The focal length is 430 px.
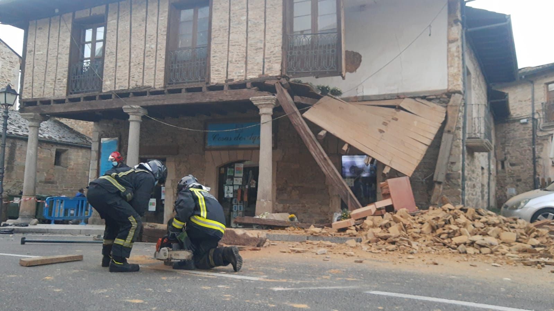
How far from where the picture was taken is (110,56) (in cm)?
1228

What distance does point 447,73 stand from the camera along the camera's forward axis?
35.6 ft

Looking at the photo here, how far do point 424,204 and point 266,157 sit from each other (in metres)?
4.15

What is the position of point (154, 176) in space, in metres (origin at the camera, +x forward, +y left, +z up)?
(4.88, 1.39, -0.24)

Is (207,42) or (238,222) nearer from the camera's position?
(238,222)

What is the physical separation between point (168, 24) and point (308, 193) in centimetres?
605

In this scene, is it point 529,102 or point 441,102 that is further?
point 529,102

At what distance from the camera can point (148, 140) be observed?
14180mm

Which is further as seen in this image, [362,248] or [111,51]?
[111,51]

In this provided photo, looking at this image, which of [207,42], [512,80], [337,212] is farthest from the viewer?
[512,80]

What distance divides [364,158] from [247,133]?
3.48m

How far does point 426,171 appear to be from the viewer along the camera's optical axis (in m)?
10.8

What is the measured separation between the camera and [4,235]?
10180mm

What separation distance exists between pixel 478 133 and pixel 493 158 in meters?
7.31

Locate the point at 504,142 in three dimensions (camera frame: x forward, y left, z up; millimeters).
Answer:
(20734, -10970, 618)

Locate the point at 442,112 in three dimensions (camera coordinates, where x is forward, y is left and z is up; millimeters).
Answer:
(10297, -3955, 1020)

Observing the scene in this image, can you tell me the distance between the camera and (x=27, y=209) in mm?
12570

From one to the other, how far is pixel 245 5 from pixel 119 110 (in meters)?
5.13

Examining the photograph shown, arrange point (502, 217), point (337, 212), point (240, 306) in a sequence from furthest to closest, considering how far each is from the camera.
point (337, 212)
point (502, 217)
point (240, 306)

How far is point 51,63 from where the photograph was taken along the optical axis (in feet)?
43.3

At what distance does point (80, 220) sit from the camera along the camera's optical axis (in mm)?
14234

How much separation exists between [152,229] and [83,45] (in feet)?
26.8

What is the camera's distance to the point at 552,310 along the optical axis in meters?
3.39
